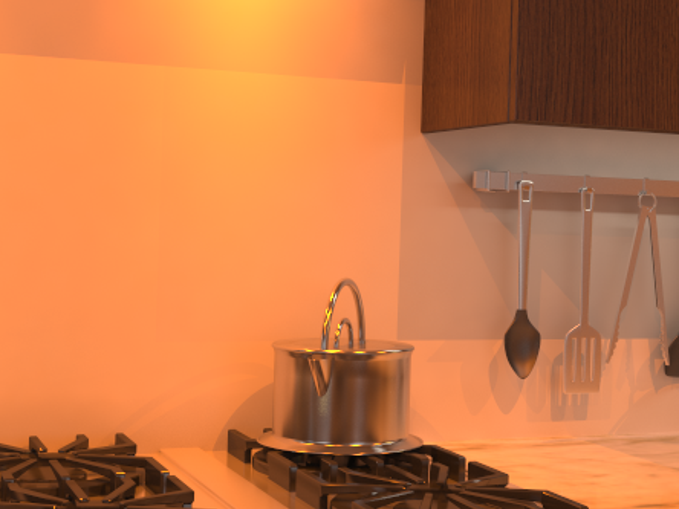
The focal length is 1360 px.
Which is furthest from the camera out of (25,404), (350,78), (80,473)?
(350,78)

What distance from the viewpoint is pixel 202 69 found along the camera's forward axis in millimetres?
1884

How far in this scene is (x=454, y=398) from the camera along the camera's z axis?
6.66 feet

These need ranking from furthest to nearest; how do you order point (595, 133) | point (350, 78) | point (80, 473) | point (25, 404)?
1. point (595, 133)
2. point (350, 78)
3. point (25, 404)
4. point (80, 473)

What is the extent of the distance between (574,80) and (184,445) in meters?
0.73

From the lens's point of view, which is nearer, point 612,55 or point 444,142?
point 612,55

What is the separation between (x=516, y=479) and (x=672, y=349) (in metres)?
0.50

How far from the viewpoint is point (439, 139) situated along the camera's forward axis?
2.01 metres

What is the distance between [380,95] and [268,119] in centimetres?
17

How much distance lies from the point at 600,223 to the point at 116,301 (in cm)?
76

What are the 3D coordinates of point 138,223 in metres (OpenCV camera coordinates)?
(-0.27, -0.04, 1.86)

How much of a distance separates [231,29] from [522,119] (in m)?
0.45

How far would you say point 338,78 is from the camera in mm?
1951

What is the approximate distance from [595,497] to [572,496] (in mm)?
28

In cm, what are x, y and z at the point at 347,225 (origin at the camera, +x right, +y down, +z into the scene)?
(1, -4, 196)

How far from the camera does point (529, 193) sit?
6.58 ft

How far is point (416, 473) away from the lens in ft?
5.60

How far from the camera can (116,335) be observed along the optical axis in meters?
1.86

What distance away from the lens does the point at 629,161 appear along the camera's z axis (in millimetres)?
2118

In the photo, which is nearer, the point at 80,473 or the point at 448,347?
the point at 80,473

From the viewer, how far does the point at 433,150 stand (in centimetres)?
200

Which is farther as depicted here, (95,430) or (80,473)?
(95,430)

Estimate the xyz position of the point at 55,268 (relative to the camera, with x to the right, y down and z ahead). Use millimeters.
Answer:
(-373, 18, 1828)
